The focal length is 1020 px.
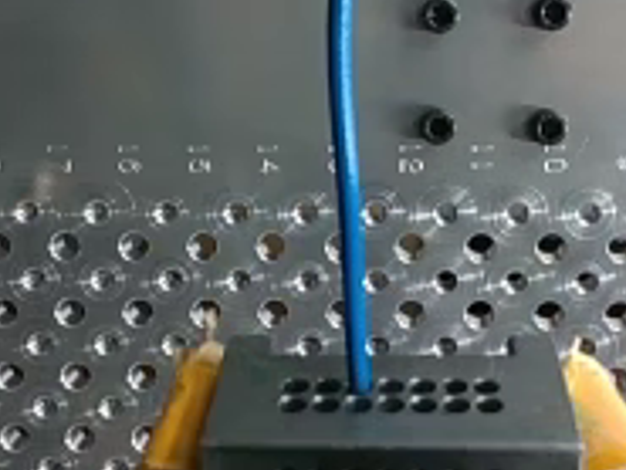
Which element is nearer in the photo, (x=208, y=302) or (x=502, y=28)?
(x=502, y=28)

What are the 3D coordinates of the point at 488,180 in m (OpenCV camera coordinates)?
(0.049, -0.015, 0.282)

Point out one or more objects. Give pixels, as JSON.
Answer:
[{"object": "blue cable", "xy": [343, 113]}, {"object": "dark connector", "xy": [390, 444]}]

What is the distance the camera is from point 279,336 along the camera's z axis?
301 mm

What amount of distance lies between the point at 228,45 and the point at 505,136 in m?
0.080

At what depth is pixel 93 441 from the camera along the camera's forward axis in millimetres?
316

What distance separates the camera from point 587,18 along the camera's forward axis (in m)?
0.269

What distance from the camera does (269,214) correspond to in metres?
0.291

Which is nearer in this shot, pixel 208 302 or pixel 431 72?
pixel 431 72

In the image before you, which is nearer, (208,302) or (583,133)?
(583,133)

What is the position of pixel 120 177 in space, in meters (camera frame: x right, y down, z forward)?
(-0.055, -0.016, 0.293)

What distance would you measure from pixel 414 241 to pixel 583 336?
0.056 meters

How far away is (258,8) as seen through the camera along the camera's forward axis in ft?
0.911

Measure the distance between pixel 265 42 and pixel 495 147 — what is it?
0.228 feet

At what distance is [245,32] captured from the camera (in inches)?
11.00

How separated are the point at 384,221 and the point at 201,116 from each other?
59mm

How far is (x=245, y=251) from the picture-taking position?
0.294 m

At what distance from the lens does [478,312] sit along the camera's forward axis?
29.7cm
